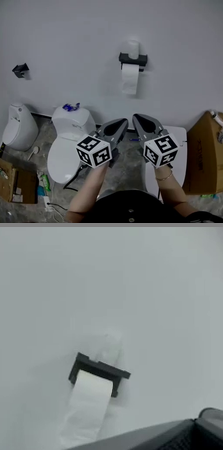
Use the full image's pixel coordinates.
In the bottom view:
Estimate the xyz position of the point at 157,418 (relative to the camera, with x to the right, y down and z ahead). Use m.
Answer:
(0.166, 0.332, 0.570)

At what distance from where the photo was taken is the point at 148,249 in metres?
0.615

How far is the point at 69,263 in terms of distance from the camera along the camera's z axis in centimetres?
55.1

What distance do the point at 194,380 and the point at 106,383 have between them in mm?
427

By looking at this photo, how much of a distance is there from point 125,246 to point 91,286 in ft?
0.721

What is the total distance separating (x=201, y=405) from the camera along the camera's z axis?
614 millimetres

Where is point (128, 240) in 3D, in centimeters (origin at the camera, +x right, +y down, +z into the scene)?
(3.9, -40.3, 59.9)

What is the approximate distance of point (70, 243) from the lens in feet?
1.818

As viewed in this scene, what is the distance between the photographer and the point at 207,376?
2.078 ft

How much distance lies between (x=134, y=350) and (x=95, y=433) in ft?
1.009

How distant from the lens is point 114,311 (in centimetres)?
57.4

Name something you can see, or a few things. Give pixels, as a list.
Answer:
- holder (99,370)

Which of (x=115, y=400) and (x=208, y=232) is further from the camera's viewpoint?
(x=208, y=232)

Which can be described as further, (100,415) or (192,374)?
(192,374)

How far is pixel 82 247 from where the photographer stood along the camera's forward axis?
0.562 metres

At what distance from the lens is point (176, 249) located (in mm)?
646

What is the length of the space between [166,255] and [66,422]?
725 millimetres

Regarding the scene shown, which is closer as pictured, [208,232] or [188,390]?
[188,390]
